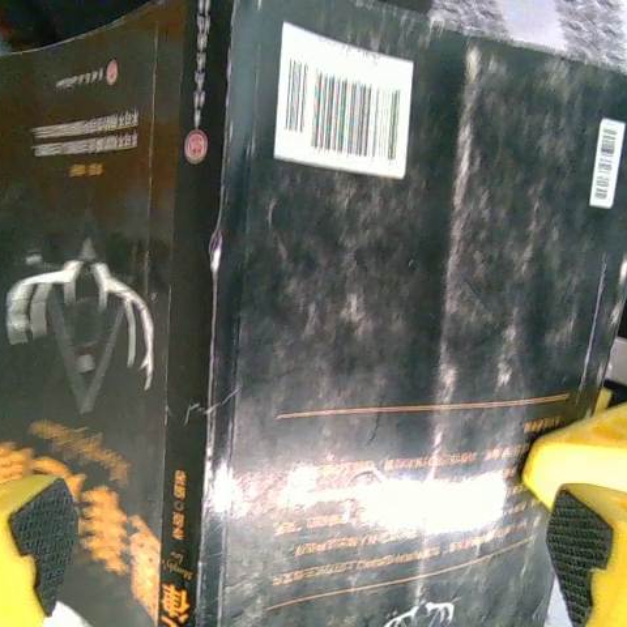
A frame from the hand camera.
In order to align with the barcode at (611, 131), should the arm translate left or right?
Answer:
Right.
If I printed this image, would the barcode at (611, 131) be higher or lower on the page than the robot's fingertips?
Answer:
Higher.
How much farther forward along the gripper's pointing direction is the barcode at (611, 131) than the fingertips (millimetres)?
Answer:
Around 100 millimetres.
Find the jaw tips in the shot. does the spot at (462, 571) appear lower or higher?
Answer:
Lower.
